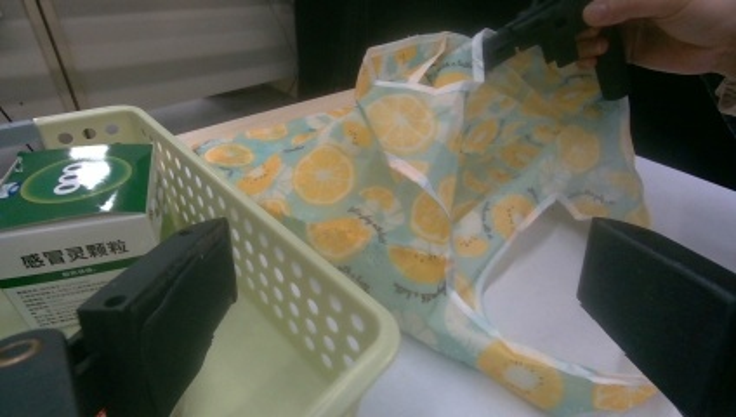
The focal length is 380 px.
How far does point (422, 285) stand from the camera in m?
0.243

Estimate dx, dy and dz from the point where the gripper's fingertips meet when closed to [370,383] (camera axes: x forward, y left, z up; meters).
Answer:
(0.024, 0.009, -0.056)

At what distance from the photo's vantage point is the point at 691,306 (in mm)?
64

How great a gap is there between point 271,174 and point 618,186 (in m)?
0.316

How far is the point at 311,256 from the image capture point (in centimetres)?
18.9

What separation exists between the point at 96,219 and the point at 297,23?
1.556 metres

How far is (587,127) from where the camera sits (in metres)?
0.358

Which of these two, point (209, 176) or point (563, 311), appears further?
point (563, 311)

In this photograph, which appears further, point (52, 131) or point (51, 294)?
point (52, 131)

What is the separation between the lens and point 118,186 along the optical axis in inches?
8.58

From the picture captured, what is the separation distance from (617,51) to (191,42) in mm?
1479

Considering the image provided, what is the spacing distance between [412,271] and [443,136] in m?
0.092

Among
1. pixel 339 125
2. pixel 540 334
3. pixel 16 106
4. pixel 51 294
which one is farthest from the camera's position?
pixel 16 106

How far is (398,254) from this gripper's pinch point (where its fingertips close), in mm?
138

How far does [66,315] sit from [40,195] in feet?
0.239

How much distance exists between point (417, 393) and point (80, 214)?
211 millimetres

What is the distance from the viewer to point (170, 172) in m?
0.283

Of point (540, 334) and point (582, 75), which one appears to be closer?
point (540, 334)

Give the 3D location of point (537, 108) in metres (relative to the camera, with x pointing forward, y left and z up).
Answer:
(0.358, -0.161, 0.095)

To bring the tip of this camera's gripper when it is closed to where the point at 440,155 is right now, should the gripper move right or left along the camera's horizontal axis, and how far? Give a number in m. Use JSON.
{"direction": "right", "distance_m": 0.038}

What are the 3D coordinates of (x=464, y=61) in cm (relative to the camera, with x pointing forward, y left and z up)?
(30.3, -7.7, 11.9)

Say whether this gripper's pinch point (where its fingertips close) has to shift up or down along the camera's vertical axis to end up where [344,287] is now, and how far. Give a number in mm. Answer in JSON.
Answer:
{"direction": "down", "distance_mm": 29}

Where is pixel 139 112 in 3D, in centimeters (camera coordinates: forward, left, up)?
(29.4, 18.0, 7.6)

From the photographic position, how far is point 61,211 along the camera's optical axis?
0.646ft

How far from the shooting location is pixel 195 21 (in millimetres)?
1369

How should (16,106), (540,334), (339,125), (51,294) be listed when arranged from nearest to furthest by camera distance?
(51,294) → (540,334) → (339,125) → (16,106)

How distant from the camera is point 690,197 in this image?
436 mm
